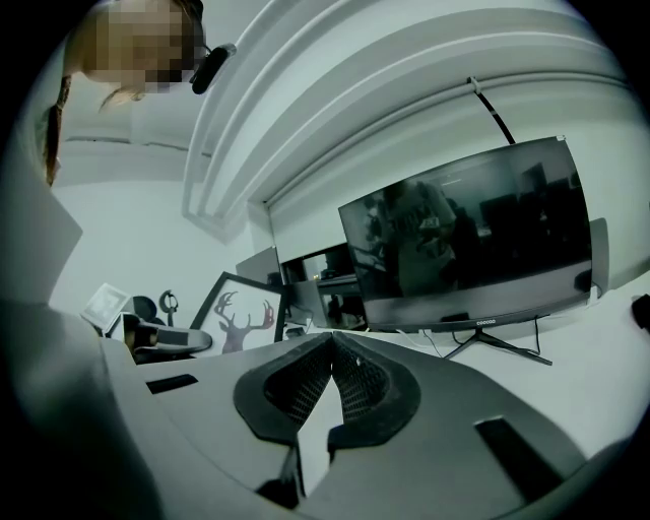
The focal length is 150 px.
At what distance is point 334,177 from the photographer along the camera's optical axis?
886 millimetres

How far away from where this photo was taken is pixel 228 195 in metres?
1.329

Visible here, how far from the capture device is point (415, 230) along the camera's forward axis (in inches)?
11.98

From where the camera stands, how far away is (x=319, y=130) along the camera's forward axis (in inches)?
27.00

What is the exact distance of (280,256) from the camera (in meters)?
1.309

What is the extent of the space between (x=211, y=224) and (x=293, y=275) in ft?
4.201

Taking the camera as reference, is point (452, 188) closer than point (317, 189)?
Yes

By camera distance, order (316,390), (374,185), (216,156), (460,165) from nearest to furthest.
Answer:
(316,390), (460,165), (374,185), (216,156)

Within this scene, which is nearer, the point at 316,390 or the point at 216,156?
the point at 316,390

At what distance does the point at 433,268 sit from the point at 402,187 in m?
0.191

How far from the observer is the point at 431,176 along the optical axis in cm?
26.4

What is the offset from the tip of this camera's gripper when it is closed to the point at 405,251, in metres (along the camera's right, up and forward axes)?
(0.175, 0.071, 0.218)

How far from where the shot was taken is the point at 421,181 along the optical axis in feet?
0.910

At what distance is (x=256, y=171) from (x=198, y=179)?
1306mm

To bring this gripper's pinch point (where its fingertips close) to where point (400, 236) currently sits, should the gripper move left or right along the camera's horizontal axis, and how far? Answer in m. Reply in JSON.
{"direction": "right", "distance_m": 0.163}

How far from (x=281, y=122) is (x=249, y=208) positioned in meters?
0.762

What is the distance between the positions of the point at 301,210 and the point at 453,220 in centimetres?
100.3

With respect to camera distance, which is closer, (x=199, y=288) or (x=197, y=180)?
(x=199, y=288)

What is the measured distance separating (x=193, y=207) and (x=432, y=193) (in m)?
2.315

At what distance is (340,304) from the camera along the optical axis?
1065 millimetres

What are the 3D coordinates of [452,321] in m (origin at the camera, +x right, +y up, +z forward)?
(0.275, -0.142, 0.281)

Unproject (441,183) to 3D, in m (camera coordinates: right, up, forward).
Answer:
(0.225, 0.156, 0.255)

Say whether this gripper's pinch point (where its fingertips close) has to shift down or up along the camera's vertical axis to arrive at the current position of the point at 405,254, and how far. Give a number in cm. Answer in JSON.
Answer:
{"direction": "up", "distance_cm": 6.4}

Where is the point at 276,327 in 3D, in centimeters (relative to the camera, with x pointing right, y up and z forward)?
(-10.0, -12.5, 25.7)

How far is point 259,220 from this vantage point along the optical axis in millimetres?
1282

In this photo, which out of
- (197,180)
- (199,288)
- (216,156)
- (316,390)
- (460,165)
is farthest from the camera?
(197,180)

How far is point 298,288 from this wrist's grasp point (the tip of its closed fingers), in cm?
69.4
